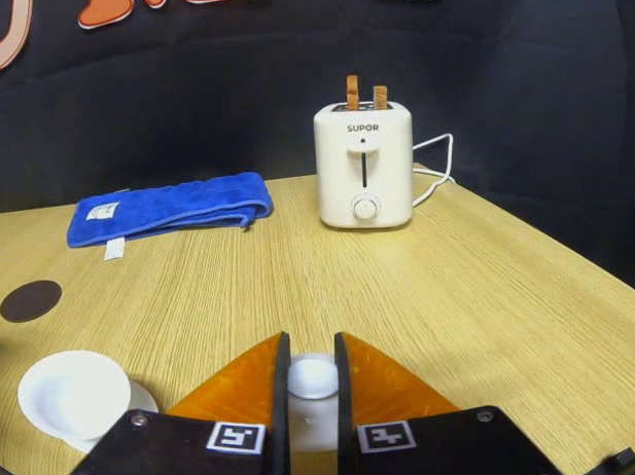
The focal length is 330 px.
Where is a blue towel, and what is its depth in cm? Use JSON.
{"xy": [228, 201], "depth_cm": 50.7}
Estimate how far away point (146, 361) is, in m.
0.217
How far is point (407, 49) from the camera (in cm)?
56.4
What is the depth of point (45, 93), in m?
0.499
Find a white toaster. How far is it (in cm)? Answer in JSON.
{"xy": [361, 136], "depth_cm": 38.4}
